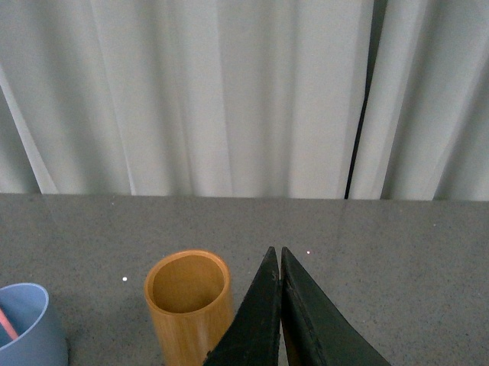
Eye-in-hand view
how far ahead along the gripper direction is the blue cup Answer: Approx. 9.0 centimeters
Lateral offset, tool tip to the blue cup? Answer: Left: 19.7 centimeters
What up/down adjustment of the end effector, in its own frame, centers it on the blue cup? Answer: Down: 19.7 centimeters
